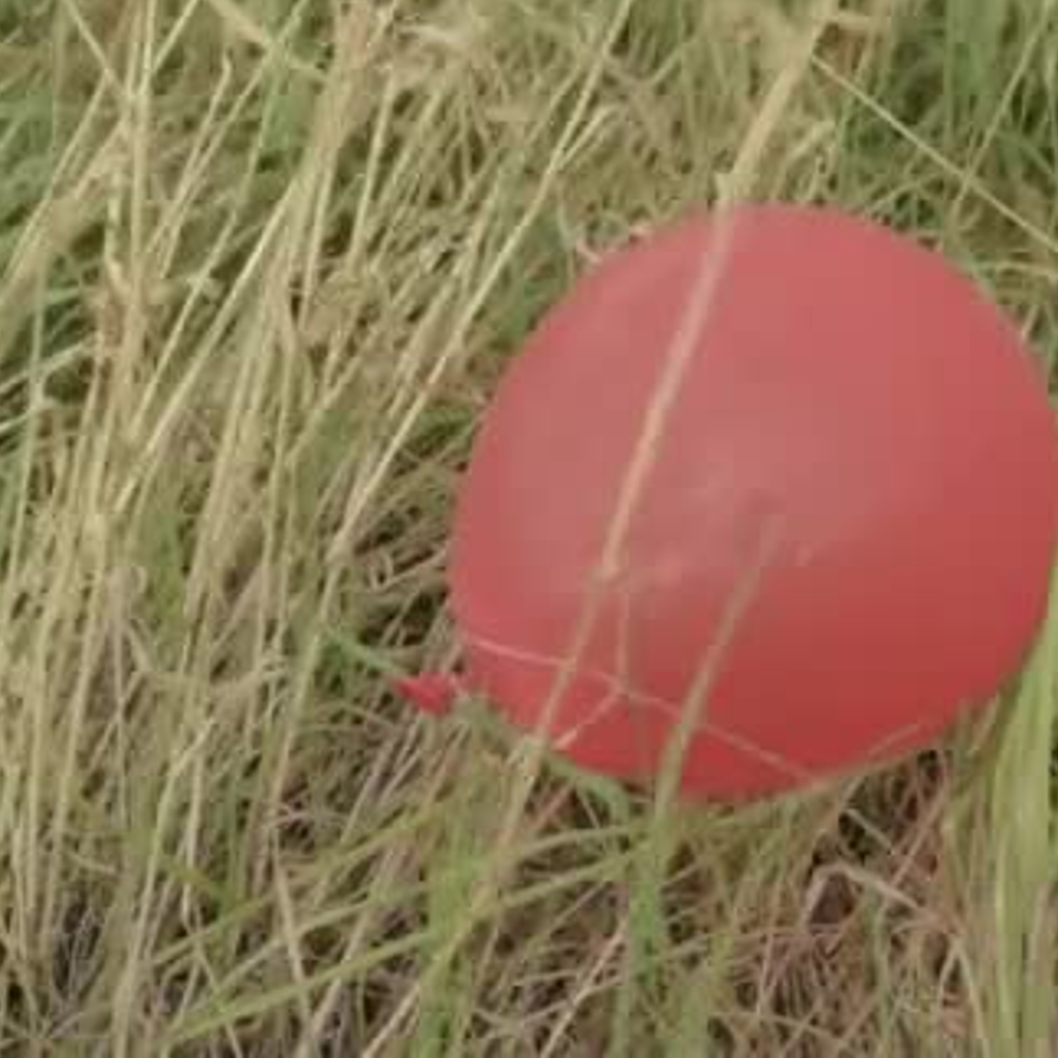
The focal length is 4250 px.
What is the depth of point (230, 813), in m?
1.765
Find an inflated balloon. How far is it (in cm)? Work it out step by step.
Location: (755, 506)
Endpoints: (420, 702), (1023, 348)
Apparent size = sqrt((1023 - 420)^2 + (702 - 348)^2) = 699 px
True size: about 26.0 cm
Depth = focal length * true size / apparent size = 4250 * 26.0 / 699 = 158.1 cm
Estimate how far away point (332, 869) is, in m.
1.739
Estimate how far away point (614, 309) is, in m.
1.620
